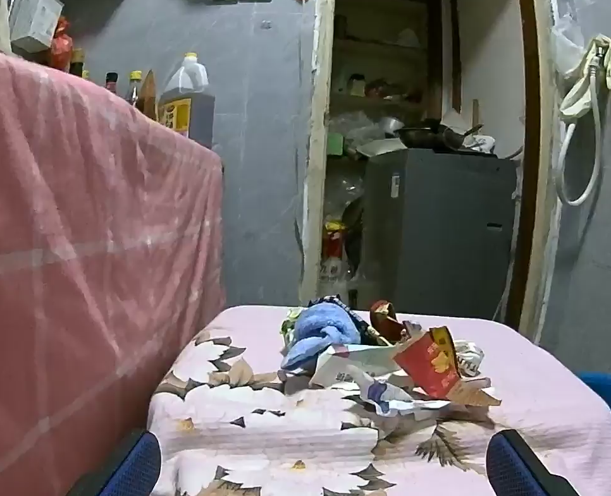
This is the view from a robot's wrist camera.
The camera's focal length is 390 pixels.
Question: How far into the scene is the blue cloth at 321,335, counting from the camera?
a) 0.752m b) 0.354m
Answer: b)

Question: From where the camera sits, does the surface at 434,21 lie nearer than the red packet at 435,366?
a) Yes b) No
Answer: b)

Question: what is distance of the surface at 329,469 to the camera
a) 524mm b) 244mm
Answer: b)

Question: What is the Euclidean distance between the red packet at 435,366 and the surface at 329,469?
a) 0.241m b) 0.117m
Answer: b)

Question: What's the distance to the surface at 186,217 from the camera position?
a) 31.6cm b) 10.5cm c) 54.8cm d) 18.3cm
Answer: c)

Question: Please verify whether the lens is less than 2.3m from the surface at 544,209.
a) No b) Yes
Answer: b)

